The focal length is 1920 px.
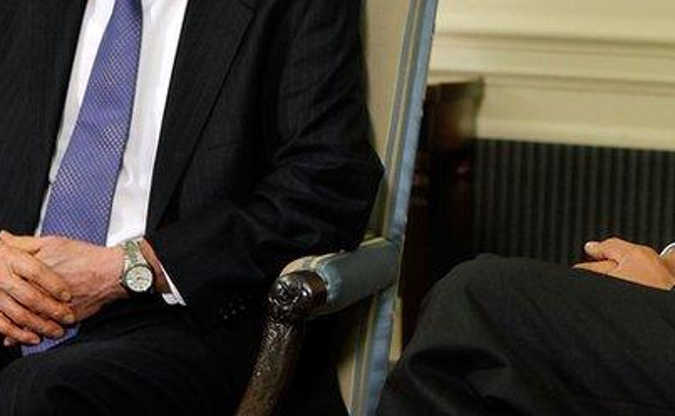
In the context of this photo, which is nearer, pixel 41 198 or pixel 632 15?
pixel 41 198

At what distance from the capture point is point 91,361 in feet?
7.77

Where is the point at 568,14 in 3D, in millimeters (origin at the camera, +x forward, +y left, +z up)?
(4241, -513, 431)

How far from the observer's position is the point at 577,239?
14.0 ft

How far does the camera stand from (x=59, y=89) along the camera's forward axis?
2.72 meters

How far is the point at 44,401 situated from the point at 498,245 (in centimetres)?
218

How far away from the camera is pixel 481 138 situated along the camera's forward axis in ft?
14.2

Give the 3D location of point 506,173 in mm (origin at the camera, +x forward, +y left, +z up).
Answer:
(4284, -377, 76)

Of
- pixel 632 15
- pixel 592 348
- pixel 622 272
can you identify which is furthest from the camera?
pixel 632 15

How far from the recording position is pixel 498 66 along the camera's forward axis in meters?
4.29

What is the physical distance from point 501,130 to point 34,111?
178cm

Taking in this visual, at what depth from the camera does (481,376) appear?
6.25ft

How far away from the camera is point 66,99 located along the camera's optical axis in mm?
2735

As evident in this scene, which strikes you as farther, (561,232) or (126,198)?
(561,232)

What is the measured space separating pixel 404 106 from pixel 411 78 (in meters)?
0.04

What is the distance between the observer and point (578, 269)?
198 centimetres

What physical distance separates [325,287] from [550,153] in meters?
1.90

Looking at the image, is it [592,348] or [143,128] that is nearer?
[592,348]

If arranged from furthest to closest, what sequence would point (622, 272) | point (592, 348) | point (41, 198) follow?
point (41, 198) → point (622, 272) → point (592, 348)

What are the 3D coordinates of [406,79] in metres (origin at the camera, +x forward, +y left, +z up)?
(2.76, -0.10, 0.18)

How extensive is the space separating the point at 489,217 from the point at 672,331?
238cm

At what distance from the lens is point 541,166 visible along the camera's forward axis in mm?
4256

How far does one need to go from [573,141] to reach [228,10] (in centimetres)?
169
